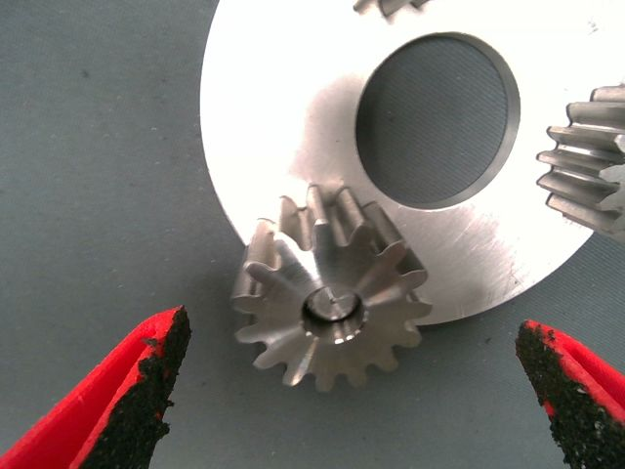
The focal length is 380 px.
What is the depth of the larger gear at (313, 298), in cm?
9.5
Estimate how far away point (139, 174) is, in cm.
11.8
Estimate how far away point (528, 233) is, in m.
0.128
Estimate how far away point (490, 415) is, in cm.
17.0
